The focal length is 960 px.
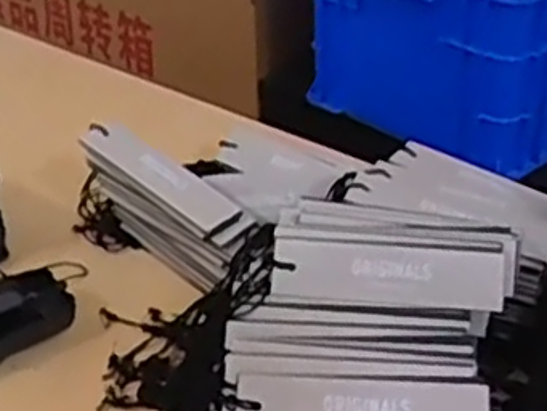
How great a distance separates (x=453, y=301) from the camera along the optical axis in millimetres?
520

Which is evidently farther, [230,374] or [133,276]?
[133,276]

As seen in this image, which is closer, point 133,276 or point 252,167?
point 133,276

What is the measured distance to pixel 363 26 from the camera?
39.27 inches

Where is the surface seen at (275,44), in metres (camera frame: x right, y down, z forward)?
(0.002, -0.192, 1.133)

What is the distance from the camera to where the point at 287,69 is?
109.6 centimetres

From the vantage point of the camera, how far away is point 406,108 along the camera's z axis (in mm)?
982

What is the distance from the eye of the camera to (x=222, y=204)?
61.2cm

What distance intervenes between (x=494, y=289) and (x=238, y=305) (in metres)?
0.141

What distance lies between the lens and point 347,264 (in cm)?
53.2

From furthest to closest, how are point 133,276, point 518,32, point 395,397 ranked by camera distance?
point 518,32
point 133,276
point 395,397

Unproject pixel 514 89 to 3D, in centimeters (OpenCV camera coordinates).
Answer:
(23.0, -11.1, 90.8)

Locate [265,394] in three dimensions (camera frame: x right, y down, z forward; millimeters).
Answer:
(-4, 96, 491)

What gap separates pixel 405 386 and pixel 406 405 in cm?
1.0

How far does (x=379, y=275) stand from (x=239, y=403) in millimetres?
105

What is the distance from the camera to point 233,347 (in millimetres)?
511

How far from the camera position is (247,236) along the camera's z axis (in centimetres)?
59.9

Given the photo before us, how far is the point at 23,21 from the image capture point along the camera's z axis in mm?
1492

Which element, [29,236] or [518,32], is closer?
[29,236]

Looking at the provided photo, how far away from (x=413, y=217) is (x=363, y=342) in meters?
0.090

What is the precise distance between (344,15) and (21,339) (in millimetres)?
590

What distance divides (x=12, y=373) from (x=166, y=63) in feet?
2.777

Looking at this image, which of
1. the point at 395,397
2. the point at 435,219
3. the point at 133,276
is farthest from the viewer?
the point at 133,276
